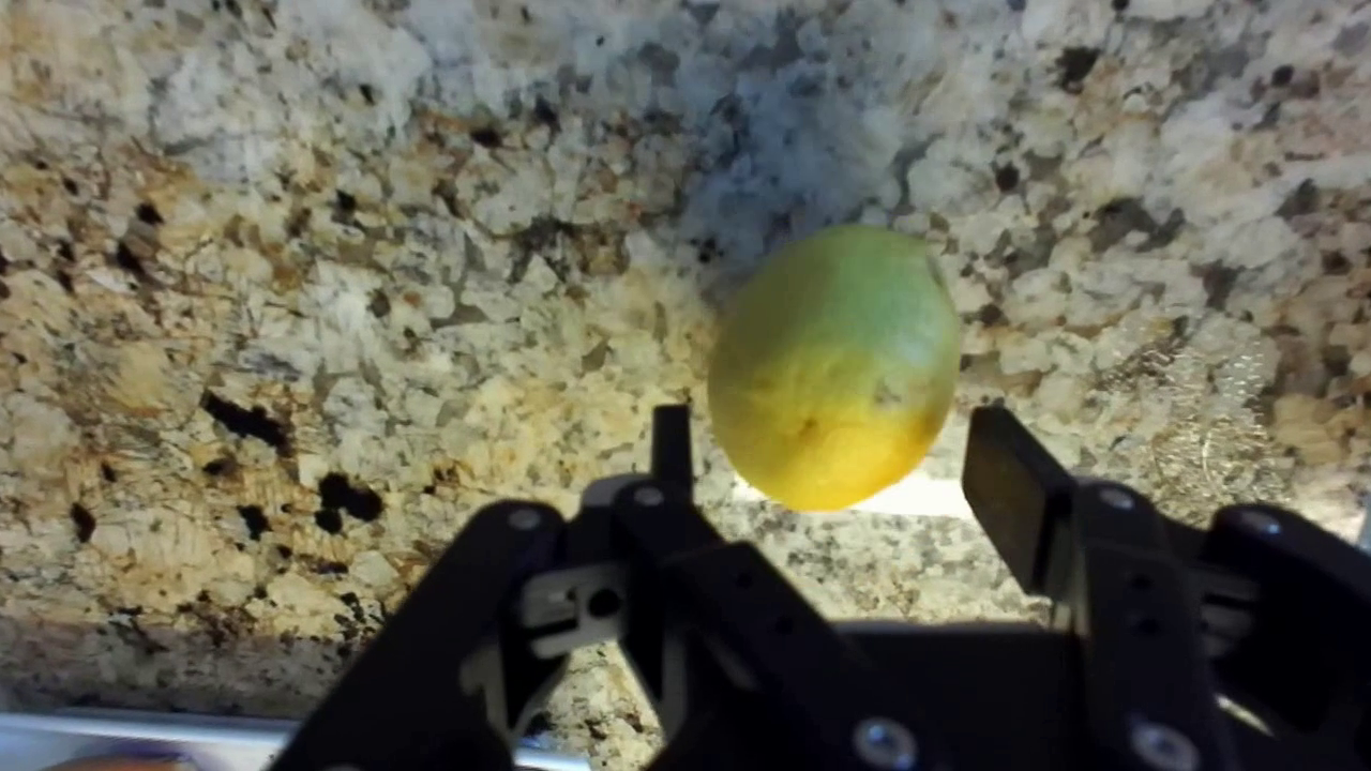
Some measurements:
The depth of the loose lemon is 0.158 meters.
Width-wise, the loose lemon comes in at 0.054 meters.
